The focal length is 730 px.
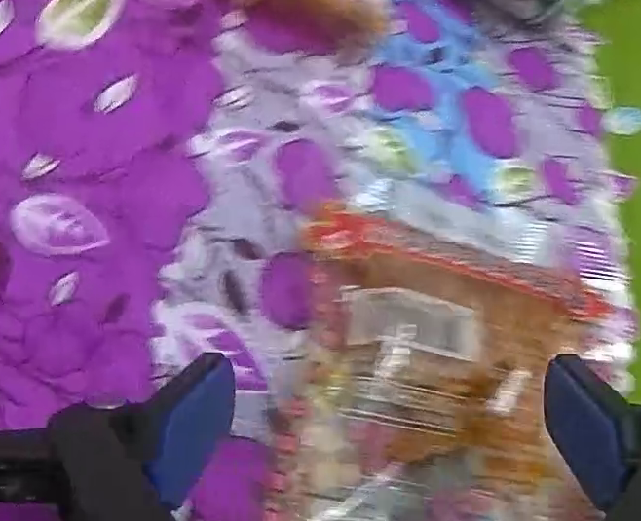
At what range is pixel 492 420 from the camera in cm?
18.3

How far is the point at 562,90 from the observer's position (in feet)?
0.824

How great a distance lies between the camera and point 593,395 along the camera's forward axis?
0.375ft

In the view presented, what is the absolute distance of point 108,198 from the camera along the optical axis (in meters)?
0.172

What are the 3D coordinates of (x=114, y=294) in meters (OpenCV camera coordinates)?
(-0.048, 0.008, 0.166)

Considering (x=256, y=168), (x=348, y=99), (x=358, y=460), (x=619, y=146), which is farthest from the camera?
(x=619, y=146)

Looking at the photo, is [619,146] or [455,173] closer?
[455,173]

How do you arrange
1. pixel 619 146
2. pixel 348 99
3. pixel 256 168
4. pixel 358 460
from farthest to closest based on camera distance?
1. pixel 619 146
2. pixel 348 99
3. pixel 256 168
4. pixel 358 460

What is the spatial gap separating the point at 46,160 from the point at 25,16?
4.2cm

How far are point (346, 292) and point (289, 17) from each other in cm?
9.0

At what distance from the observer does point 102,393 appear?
158mm

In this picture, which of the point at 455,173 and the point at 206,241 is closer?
the point at 206,241

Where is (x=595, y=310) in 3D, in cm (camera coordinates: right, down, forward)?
(8.3, 1.6, 21.1)

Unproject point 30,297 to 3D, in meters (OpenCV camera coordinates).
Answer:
(-0.067, 0.009, 0.159)

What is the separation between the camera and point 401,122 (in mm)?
215

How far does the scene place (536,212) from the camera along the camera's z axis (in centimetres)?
22.0

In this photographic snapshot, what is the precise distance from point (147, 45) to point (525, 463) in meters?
0.151

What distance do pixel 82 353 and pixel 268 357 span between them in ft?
0.144

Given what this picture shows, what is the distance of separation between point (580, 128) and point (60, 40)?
0.575 ft

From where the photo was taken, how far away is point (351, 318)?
179 millimetres

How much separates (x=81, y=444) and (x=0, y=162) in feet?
0.324

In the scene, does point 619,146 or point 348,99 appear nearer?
point 348,99

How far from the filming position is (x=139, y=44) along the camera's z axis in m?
0.187
